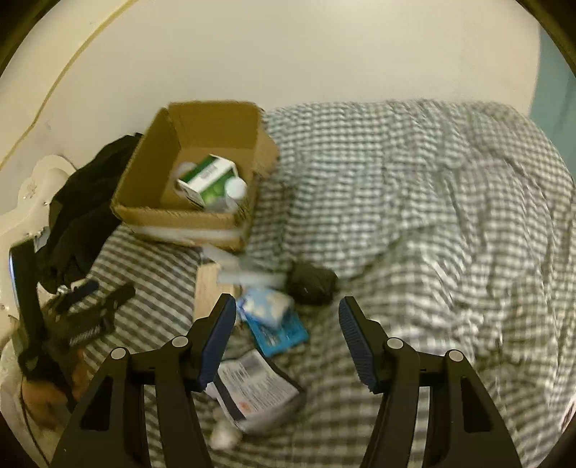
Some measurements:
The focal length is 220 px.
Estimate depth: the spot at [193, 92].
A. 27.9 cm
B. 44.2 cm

B. 44.2 cm

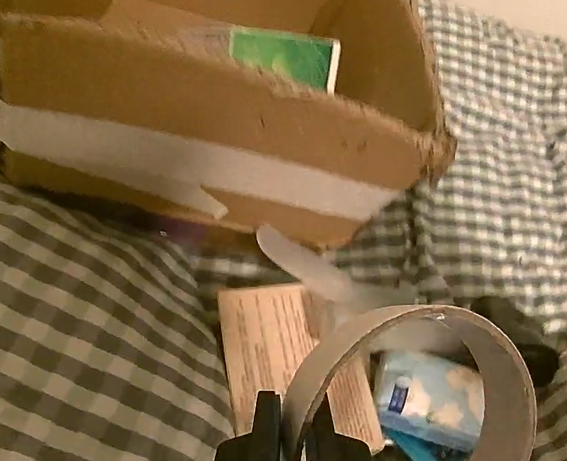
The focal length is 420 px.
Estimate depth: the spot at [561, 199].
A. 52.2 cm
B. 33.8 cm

B. 33.8 cm

